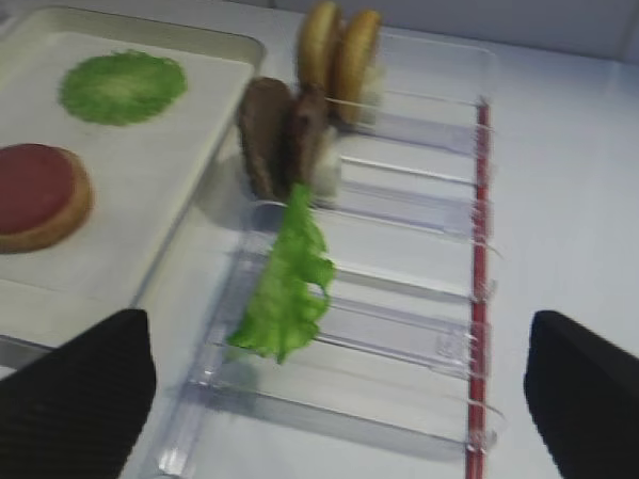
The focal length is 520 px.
Say whether the arm needs to shift left or right to align with the lettuce @ (283, 314). Tell me briefly.
Answer: Left, no doubt.
From the camera, how far is the lettuce @ (283, 314)? Answer in a sentence.
Answer: The lettuce @ (283, 314) sits about 290 millimetres away.
I need the distance between the fingertips and the red strip. Answer in a sentence.
Answer: Distance is 227 millimetres.
